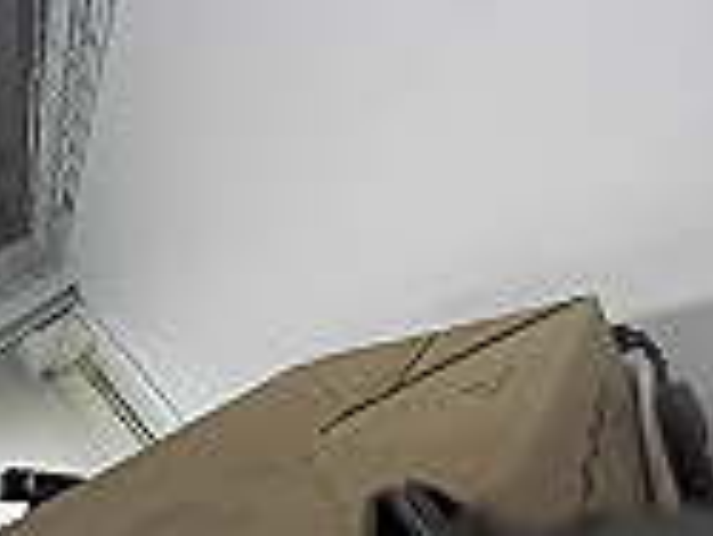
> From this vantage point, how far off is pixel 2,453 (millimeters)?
2177 mm
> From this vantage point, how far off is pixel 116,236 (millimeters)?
1011 mm
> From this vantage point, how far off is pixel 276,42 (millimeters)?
491 mm
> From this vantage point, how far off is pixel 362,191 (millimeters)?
523 mm
